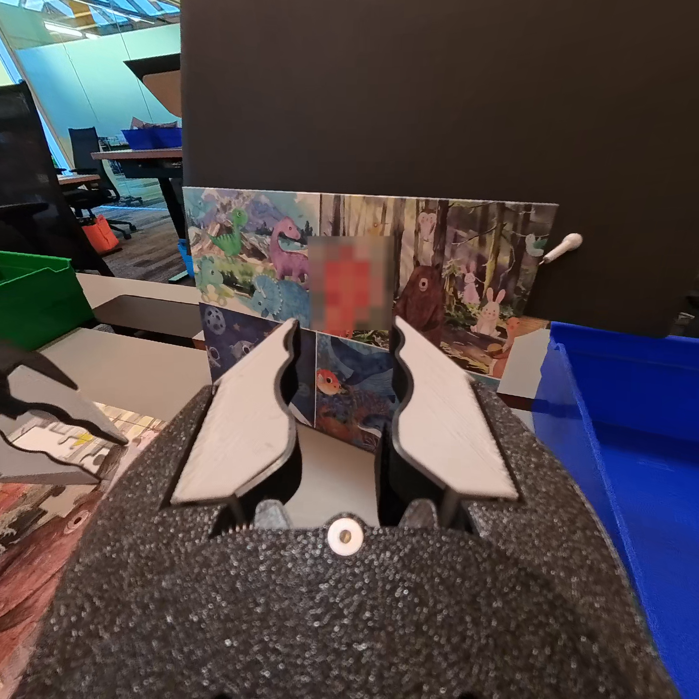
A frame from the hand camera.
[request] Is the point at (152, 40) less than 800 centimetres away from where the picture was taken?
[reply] yes
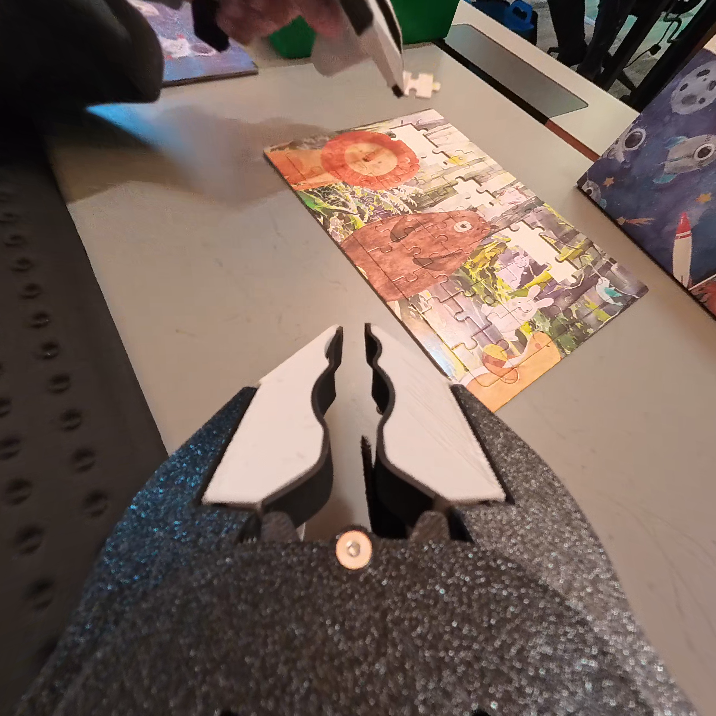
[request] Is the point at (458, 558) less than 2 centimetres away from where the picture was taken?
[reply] no
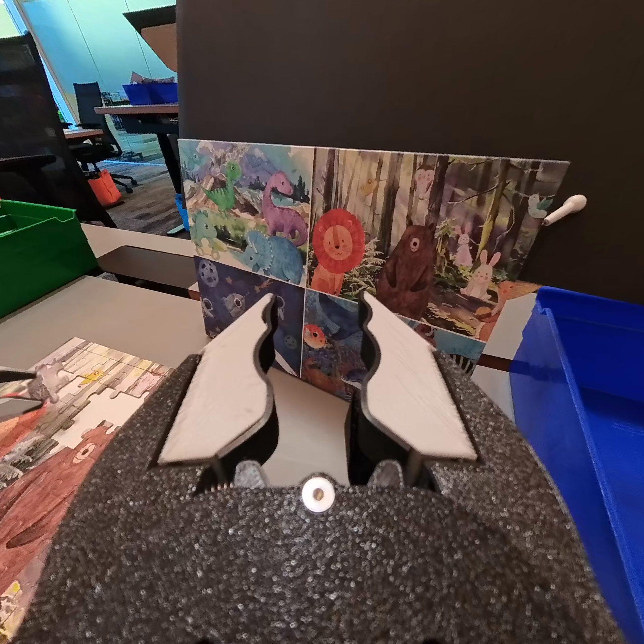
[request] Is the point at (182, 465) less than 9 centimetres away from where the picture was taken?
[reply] yes
